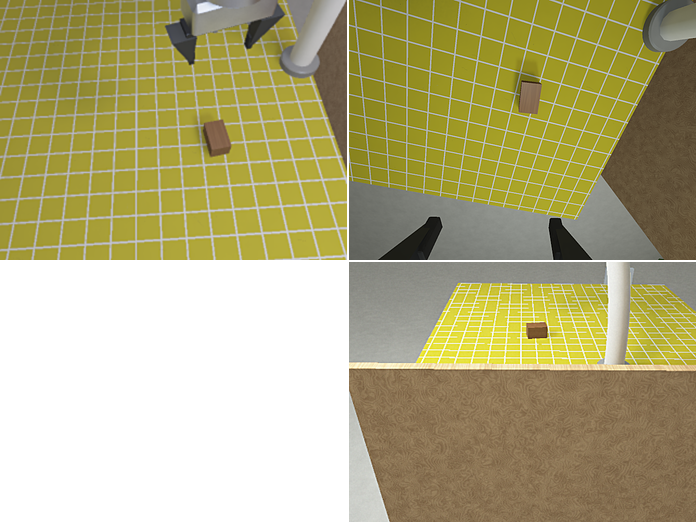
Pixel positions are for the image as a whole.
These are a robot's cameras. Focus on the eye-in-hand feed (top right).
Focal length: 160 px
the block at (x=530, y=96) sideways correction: right: 32 mm
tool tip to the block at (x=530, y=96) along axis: 266 mm
